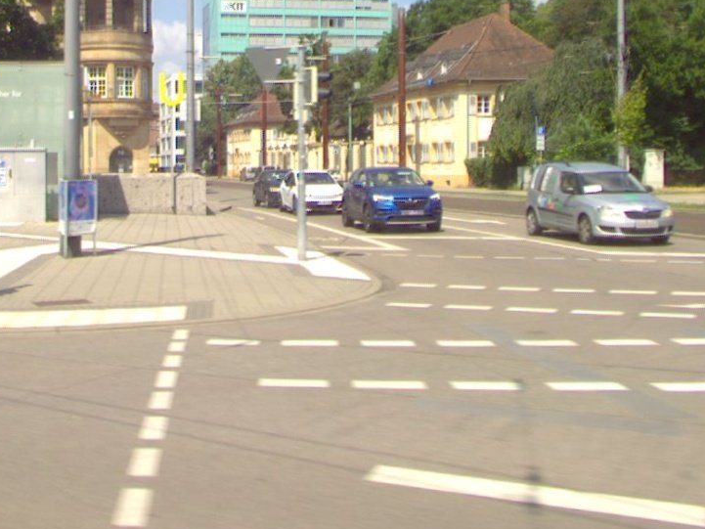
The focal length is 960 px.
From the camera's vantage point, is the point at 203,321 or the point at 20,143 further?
the point at 20,143

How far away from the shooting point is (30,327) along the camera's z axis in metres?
9.46

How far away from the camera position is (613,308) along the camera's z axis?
11.5 metres

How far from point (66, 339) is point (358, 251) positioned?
1048 cm

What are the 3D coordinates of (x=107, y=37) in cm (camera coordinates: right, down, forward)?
(-1410, -1251, 5323)

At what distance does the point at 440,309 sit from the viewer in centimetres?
1137

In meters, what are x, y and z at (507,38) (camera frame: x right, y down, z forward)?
(11.43, -16.37, 73.70)

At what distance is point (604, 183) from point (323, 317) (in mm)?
12053

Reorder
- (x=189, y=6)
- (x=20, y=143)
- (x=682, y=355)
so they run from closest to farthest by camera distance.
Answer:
(x=682, y=355), (x=20, y=143), (x=189, y=6)

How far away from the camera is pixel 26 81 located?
24.5m

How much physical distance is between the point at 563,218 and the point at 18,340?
47.5 feet

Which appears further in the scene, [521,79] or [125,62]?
[521,79]

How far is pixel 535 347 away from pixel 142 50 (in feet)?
162

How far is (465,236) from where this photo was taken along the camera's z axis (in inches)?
889

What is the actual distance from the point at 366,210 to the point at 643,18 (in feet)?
121

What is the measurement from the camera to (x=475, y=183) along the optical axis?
227 feet

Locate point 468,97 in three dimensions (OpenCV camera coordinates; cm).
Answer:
(809, -1147, 6973)

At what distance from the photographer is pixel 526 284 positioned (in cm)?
1385

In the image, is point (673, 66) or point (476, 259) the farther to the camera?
point (673, 66)

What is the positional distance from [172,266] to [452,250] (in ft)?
20.8

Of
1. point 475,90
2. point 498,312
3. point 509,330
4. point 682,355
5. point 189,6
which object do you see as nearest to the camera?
point 682,355

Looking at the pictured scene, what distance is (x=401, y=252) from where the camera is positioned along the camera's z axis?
61.6 ft

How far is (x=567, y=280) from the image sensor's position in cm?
1437
